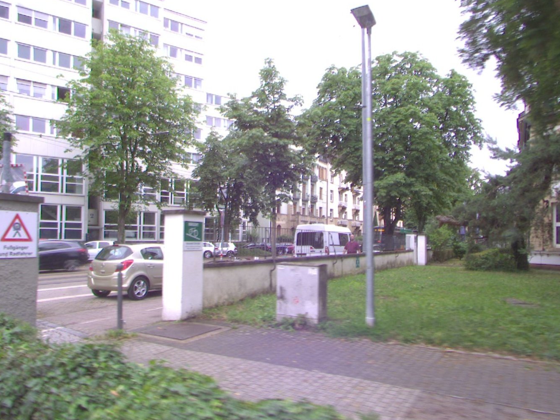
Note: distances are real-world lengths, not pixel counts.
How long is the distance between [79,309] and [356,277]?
8.11 metres

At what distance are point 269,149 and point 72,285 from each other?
10311 mm

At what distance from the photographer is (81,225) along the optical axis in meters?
35.4

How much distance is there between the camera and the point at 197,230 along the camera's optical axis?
24.5 ft

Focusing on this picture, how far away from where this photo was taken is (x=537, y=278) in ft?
49.0

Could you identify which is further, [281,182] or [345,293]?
[281,182]

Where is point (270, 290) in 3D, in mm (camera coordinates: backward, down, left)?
(-9748, 1844, 226)

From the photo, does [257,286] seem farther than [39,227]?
Yes

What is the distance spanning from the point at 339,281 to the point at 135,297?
5.71 meters

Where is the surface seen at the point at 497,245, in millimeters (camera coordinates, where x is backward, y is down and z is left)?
(-16633, 1387, -8792)

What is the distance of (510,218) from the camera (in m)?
16.6

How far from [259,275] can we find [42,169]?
31.4 metres

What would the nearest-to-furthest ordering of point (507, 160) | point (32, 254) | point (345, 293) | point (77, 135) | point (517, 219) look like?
point (32, 254)
point (345, 293)
point (517, 219)
point (507, 160)
point (77, 135)

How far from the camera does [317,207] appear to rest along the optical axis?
72767 mm

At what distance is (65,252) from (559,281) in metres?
20.0

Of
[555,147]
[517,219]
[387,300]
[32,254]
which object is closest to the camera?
[32,254]

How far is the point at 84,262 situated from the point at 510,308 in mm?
18172

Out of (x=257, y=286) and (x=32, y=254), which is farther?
(x=257, y=286)

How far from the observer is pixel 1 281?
464 centimetres

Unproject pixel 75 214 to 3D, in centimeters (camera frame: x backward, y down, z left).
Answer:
(-3911, 43, 1925)

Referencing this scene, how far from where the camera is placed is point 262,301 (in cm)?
814

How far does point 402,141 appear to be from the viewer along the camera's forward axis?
28.1 metres

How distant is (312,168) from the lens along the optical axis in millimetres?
18529
